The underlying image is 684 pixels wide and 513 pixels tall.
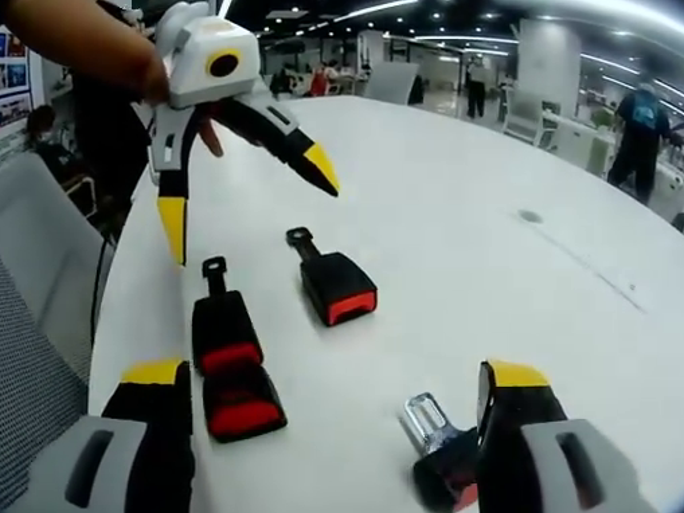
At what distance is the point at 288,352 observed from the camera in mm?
219

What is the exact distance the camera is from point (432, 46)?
15.808 feet

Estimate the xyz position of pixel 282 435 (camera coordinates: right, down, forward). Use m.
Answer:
(-0.038, 0.122, 0.162)

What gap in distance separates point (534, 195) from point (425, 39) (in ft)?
22.427

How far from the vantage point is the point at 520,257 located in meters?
0.314

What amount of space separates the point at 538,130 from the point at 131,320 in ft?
10.222

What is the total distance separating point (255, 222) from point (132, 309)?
20.7 cm

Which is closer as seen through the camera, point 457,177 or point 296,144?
point 296,144

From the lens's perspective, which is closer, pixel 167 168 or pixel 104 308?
pixel 167 168

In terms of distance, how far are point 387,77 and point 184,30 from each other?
1761 mm

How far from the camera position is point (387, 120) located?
1014mm

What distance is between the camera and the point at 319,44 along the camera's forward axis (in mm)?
5270

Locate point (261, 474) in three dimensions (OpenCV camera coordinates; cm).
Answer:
(-4.9, 14.1, 13.7)

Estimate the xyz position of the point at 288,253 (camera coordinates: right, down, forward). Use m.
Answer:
(-0.062, -0.004, 0.327)

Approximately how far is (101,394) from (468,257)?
1.345ft

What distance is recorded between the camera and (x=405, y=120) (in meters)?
1.021

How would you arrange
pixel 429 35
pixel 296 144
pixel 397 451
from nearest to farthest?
pixel 397 451 < pixel 296 144 < pixel 429 35

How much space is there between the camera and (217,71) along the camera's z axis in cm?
15.9

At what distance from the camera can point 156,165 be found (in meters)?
0.175

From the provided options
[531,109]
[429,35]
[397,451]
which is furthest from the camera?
[429,35]

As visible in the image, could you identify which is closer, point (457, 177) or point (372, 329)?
point (372, 329)

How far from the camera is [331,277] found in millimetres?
250

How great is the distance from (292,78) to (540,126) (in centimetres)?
421.8
